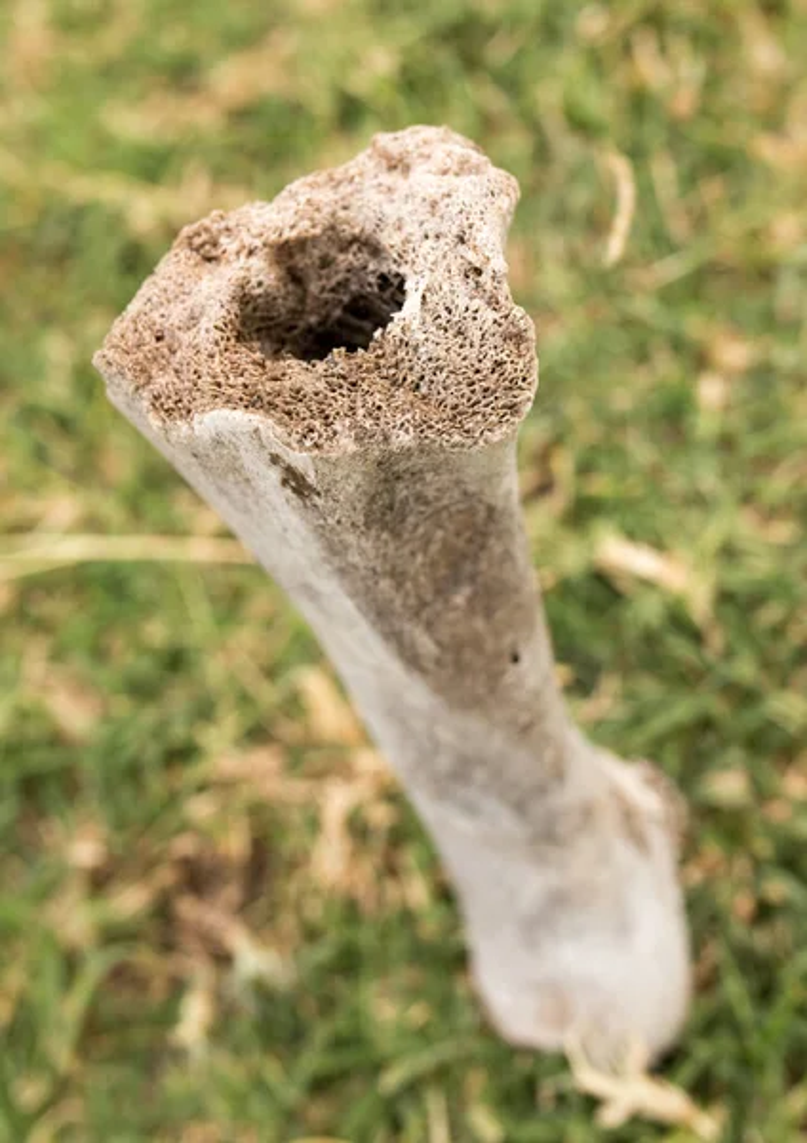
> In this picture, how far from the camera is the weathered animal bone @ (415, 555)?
36.6 cm
